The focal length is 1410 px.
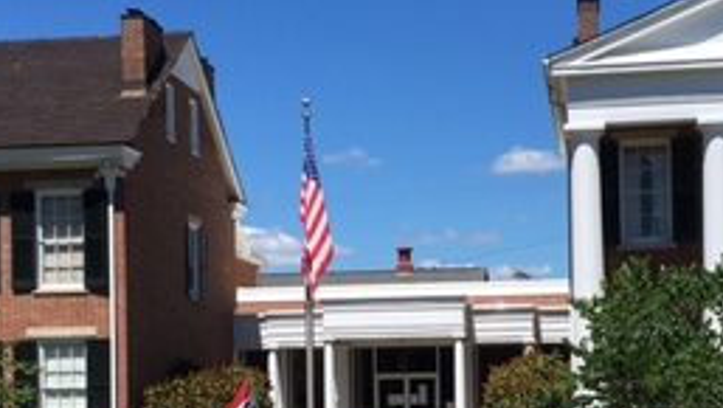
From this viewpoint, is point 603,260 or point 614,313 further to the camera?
point 603,260

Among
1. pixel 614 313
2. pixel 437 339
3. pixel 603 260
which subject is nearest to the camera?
pixel 614 313

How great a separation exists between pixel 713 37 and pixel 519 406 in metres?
8.64

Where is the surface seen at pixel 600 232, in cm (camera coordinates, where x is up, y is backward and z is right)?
(-60, -2989, 509)

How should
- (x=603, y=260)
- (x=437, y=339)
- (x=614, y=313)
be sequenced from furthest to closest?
(x=437, y=339) > (x=603, y=260) > (x=614, y=313)

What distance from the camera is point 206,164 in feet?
127

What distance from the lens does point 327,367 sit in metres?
37.1

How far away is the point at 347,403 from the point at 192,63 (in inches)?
388

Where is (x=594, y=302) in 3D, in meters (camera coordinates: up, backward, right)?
(-1.45, -20.58, 3.43)

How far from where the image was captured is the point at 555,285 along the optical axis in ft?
132

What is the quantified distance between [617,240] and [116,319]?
11.0 m

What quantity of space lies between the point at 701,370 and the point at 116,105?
17173 millimetres

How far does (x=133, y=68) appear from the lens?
32964mm

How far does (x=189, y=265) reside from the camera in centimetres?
3624

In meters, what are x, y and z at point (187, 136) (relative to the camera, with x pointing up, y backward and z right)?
(1.69, -36.36, -4.43)

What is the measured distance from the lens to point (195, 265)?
36799 mm

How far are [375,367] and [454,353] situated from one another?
92.1 inches

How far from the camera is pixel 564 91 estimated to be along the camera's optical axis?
29.9 meters

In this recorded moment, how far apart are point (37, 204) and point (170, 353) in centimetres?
506

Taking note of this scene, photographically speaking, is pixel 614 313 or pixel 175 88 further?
pixel 175 88

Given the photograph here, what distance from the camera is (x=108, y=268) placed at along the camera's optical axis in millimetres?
30471

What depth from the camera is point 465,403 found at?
36923 millimetres
